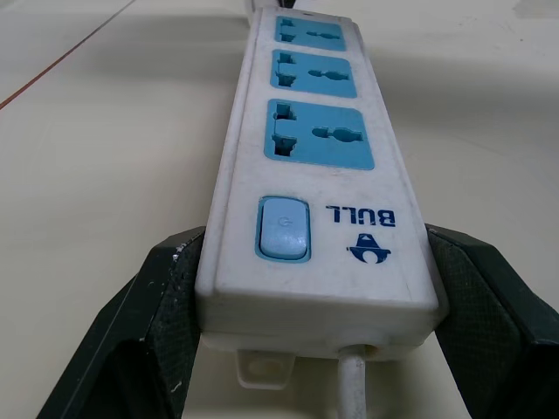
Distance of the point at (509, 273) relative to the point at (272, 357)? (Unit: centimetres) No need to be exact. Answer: Just about 6 centimeters.
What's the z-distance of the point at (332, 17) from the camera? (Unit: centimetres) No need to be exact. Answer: Its depth is about 19 centimeters.
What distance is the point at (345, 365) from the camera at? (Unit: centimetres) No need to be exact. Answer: Somewhere near 8 centimeters.
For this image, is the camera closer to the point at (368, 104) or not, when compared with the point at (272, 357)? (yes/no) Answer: No
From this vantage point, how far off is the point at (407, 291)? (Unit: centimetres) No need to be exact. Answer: The camera is 8 centimeters from the point at (407, 291).
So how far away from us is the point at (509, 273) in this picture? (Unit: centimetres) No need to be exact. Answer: Looks like 7 centimeters.
